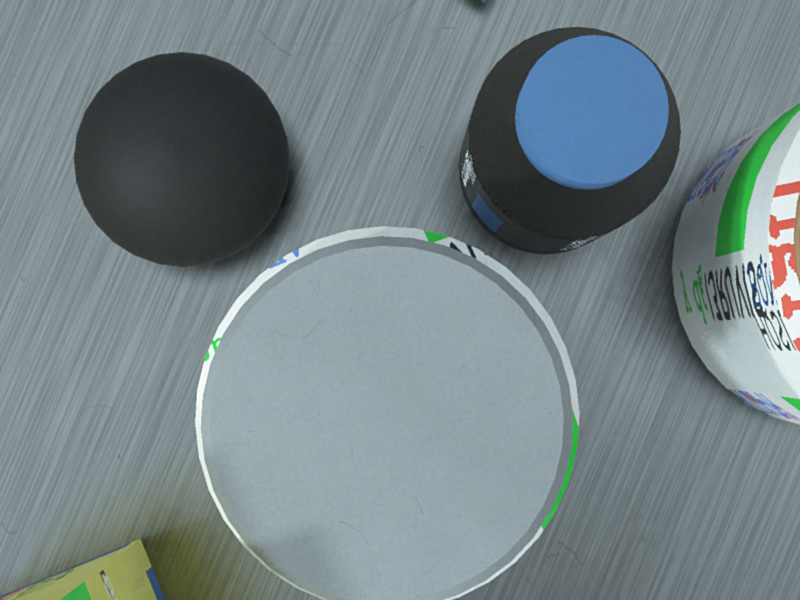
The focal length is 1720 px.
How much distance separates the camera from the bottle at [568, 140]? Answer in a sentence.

The bottle at [568, 140] lies at roughly 34.6 centimetres from the camera.

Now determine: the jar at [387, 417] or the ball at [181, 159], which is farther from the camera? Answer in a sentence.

Looking at the jar at [387, 417] and the ball at [181, 159], the one further back is the ball.

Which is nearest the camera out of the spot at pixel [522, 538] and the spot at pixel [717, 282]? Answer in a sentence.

Of the two, the spot at pixel [522, 538] and the spot at pixel [717, 282], the one nearest the camera is the spot at pixel [522, 538].

